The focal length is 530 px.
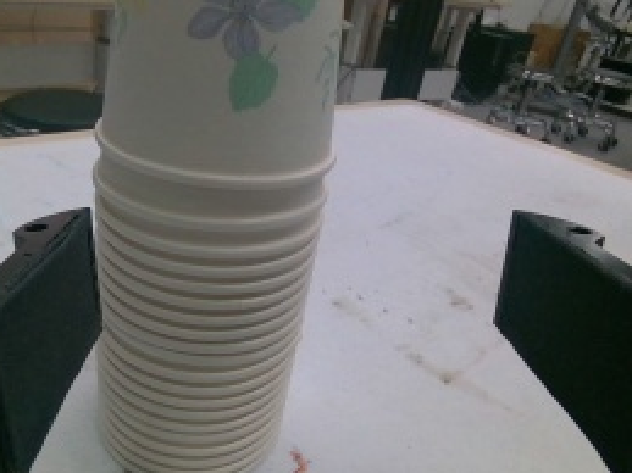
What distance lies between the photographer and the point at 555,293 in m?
0.094

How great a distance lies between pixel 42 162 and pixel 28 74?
64.12 inches

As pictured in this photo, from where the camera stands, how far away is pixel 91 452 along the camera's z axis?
0.184 m

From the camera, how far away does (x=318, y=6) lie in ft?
0.417

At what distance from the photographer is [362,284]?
0.321m

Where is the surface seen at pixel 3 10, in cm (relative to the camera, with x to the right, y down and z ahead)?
(-105.5, -76.6, 166.4)

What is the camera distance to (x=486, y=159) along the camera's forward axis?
0.598 meters

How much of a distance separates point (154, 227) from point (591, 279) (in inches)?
3.88

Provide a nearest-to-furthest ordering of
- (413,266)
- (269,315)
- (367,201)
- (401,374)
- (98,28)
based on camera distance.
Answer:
(269,315), (401,374), (413,266), (367,201), (98,28)

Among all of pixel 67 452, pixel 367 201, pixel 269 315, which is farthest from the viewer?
pixel 367 201

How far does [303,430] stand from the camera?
214mm

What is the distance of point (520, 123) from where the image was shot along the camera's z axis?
140.99 inches

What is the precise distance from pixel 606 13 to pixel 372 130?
15.359ft

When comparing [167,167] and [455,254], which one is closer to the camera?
[167,167]

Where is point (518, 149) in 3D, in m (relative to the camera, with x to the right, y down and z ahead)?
(0.239, -0.104, 0.666)

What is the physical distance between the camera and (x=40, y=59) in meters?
1.737

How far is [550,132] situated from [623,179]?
3.217 meters

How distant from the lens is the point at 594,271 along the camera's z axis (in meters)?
0.085

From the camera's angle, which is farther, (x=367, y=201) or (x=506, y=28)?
(x=506, y=28)

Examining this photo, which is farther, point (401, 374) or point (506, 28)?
point (506, 28)

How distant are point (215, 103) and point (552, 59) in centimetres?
523.4

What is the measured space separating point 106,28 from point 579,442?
1.992 meters

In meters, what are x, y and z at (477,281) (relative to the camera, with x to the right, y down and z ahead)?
(0.101, 0.029, 0.352)
